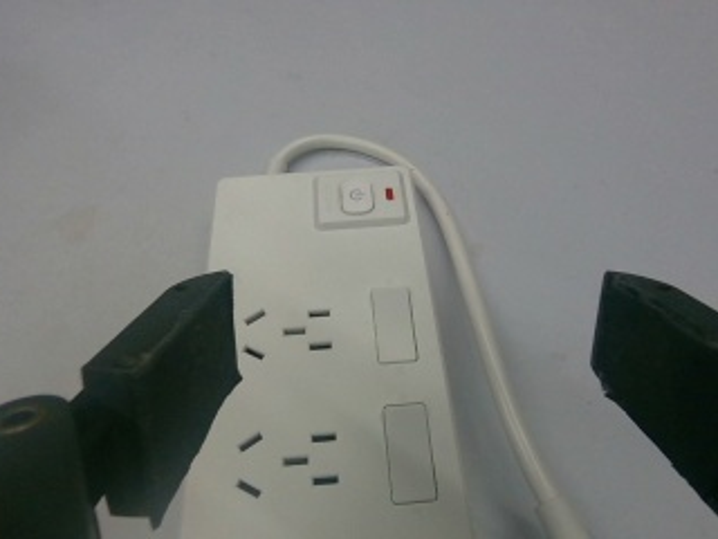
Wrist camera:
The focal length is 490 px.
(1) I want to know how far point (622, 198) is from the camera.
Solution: 9.2 inches.
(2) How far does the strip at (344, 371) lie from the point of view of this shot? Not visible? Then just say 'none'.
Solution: 6.5 inches.
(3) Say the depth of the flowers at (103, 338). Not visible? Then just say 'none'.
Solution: none
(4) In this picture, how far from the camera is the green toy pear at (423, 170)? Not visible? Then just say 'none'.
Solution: none
